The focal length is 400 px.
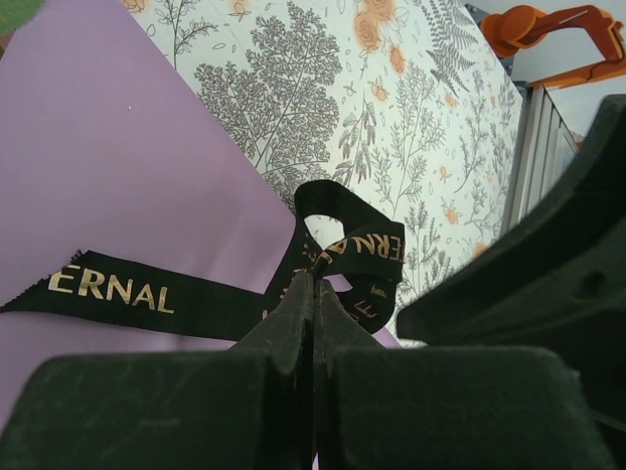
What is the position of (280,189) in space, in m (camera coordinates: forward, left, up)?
(0.246, 0.020, 0.028)

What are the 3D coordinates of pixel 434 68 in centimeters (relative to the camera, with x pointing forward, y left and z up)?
(37.7, -11.7, 16.0)

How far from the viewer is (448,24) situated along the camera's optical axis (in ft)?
1.324

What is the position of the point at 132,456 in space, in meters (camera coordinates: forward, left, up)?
(0.029, 0.013, -0.016)

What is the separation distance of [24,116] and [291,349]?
12.1 centimetres

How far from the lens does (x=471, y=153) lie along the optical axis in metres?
0.404

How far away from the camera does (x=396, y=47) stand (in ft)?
1.119

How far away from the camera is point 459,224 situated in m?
0.375

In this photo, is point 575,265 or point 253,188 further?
point 253,188

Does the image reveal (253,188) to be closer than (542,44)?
Yes

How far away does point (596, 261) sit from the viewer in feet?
0.337

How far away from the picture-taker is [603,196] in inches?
5.11

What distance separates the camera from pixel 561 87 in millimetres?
548

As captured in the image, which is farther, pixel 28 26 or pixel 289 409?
pixel 28 26

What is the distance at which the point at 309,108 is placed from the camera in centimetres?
26.9

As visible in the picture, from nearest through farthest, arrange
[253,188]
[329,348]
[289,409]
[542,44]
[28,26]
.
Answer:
[289,409] → [329,348] → [28,26] → [253,188] → [542,44]

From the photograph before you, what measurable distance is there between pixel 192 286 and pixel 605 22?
56.3cm

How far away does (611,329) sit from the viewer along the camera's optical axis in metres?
0.102

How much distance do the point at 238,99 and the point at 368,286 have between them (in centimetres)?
14.3

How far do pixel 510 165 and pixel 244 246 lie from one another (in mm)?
391

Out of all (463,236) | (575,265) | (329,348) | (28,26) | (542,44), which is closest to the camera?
(329,348)

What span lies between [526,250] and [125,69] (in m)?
0.169

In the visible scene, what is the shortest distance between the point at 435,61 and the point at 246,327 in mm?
327
